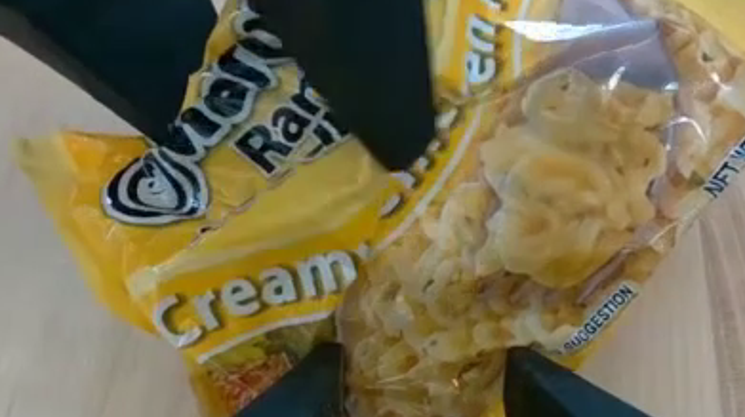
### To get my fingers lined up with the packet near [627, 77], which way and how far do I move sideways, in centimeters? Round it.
Something like 3 cm to the right.

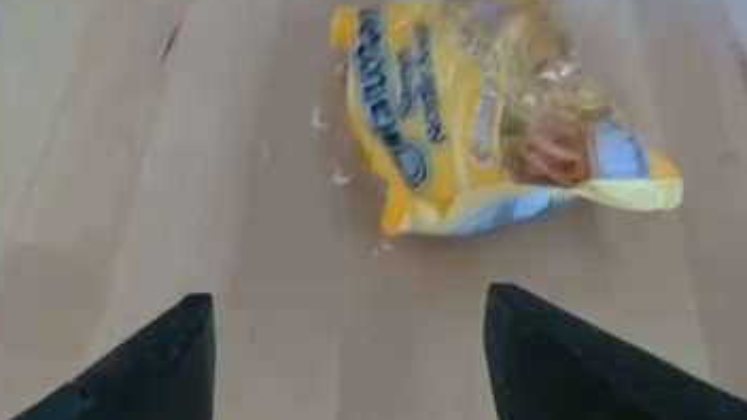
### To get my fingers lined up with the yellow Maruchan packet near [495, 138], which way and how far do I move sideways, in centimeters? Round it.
Something like 7 cm to the right.

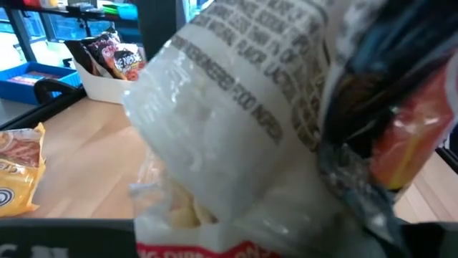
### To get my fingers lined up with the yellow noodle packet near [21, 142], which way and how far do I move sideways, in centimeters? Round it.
Something like 27 cm to the left.

